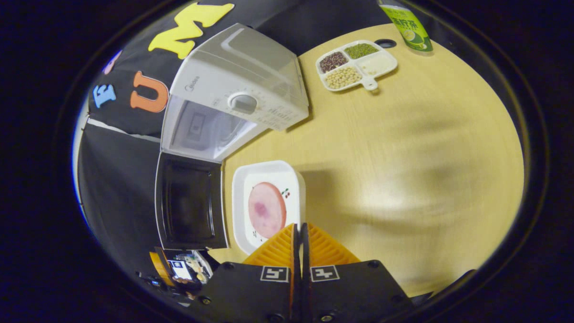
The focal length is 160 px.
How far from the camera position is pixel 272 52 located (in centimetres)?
26.8

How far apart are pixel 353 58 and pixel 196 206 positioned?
66.6 cm

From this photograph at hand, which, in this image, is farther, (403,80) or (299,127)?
(299,127)

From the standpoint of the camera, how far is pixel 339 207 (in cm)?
21.7

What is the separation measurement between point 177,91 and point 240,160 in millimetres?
316

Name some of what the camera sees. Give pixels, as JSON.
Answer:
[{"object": "green bottle", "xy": [408, 25]}]

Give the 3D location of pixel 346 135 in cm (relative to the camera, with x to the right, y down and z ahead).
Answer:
(9.7, -4.9, 23.5)

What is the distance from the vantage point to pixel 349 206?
0.207 m

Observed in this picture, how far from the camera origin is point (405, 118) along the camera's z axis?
6.60 inches

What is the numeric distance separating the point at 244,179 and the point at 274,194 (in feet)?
0.278

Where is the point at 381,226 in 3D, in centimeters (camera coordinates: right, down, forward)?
(13.1, 10.2, 16.4)

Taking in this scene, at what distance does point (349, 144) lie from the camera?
228 mm

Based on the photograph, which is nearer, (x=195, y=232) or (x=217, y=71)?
(x=217, y=71)

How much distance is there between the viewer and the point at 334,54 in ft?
0.902

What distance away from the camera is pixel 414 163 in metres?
0.152

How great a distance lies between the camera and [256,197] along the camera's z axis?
21.6 cm

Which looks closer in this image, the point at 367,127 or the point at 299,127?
the point at 367,127

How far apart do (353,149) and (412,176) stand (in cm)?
10.3
